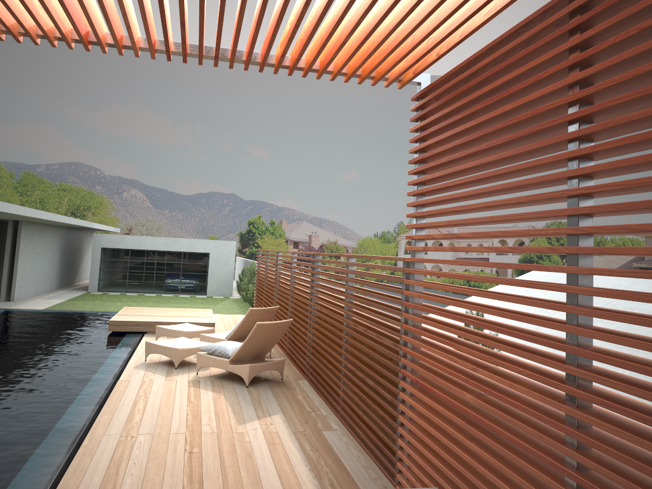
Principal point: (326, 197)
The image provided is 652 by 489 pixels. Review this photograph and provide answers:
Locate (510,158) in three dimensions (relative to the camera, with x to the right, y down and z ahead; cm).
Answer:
(101, -21, 309)

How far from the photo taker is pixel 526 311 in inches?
534

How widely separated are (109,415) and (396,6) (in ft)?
15.9

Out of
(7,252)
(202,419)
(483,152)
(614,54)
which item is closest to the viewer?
(614,54)

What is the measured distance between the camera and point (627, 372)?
8.81 metres

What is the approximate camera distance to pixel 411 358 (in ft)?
13.9

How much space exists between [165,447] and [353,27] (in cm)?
384

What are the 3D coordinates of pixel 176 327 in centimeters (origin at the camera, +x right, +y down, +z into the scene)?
(-269, 233, 1008)

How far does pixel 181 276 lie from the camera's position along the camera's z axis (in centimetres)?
2791

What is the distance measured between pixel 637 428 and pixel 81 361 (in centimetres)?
781

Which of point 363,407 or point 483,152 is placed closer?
point 483,152

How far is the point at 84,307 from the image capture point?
19964 millimetres

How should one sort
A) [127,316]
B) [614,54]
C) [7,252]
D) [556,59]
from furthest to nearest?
[7,252]
[127,316]
[556,59]
[614,54]

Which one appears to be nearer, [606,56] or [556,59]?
[606,56]

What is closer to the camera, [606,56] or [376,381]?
[606,56]

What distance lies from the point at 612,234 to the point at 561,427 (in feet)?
2.83

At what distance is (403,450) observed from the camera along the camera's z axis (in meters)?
4.27

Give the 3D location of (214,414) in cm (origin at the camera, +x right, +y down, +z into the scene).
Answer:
(-117, 227, 590)

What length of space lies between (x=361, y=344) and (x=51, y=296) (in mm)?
21710

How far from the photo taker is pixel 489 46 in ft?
10.9

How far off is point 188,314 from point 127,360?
3.74m

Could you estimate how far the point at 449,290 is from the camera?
11.8 feet

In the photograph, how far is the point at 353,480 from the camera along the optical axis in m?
4.36
